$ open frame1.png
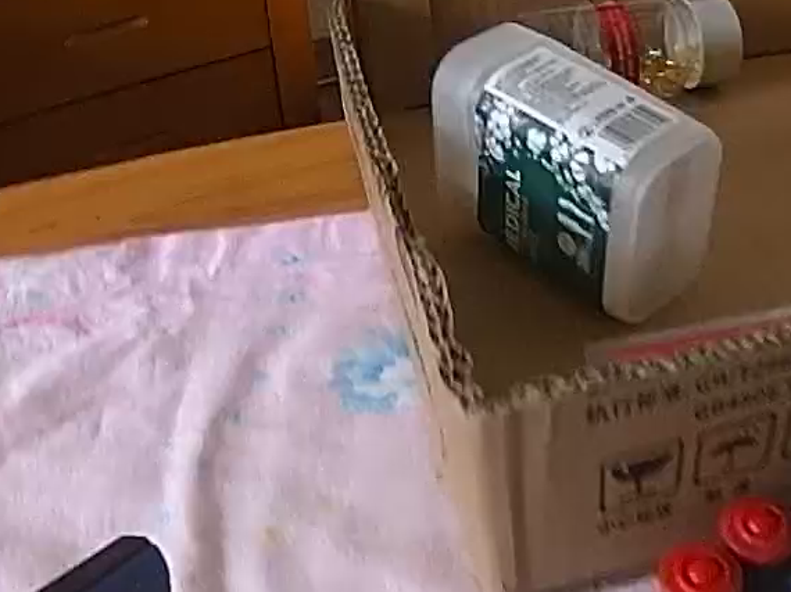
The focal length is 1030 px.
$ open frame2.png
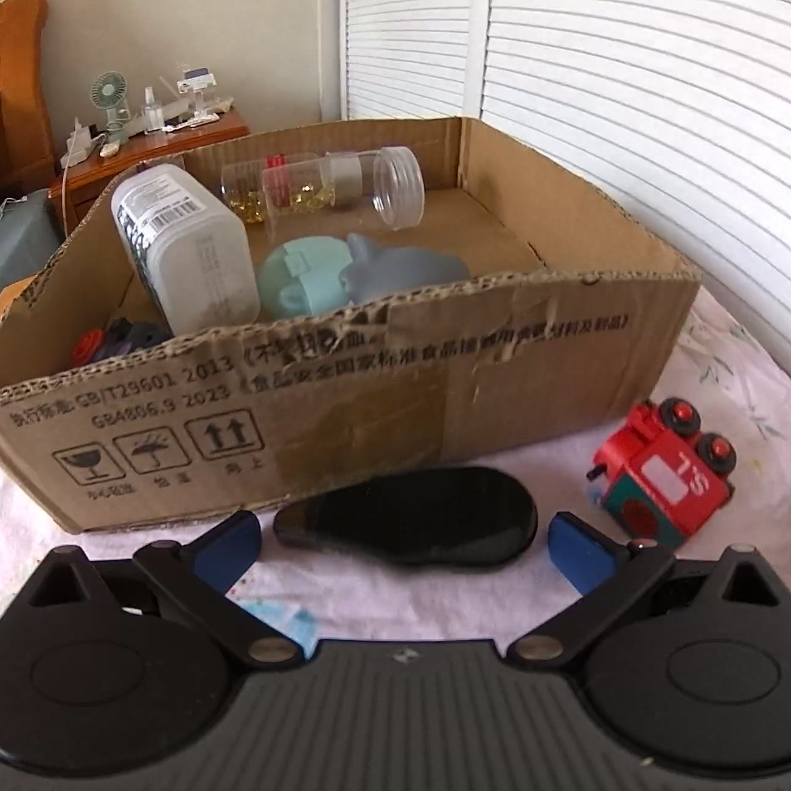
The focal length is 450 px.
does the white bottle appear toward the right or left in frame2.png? left
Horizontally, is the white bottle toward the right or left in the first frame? right
